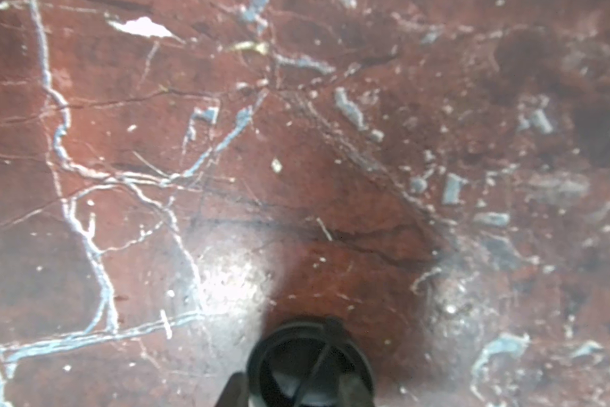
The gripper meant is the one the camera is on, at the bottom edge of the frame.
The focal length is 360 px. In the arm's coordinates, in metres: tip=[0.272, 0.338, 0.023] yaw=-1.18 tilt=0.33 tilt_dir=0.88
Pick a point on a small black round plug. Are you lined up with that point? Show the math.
Small black round plug: pixel (308, 375)
Spot straight below the gripper: (298, 369)
Error right in the picture ≈ 0.004 m
Error up in the picture ≈ -0.002 m
Picture right, in the arm's axes = (cos(yaw), sin(yaw)) = (cos(-1.18), sin(-1.18)) = (0.381, -0.925)
Picture up, in the arm's axes = (-sin(yaw), cos(yaw)) = (0.925, 0.381)
Move = error right · picture right + error up · picture up = 0.004 · (0.381, -0.925) + (-0.002) · (0.925, 0.381) = (0.000, -0.004) m
Goal = tip + move = (0.272, 0.338) + (0.000, -0.004) = (0.272, 0.334) m
Length of the move = √(0.000² + (-0.004)²) = 0.004 m
Lined up (within 0.02 m)? 0.004 < 0.02, so yes
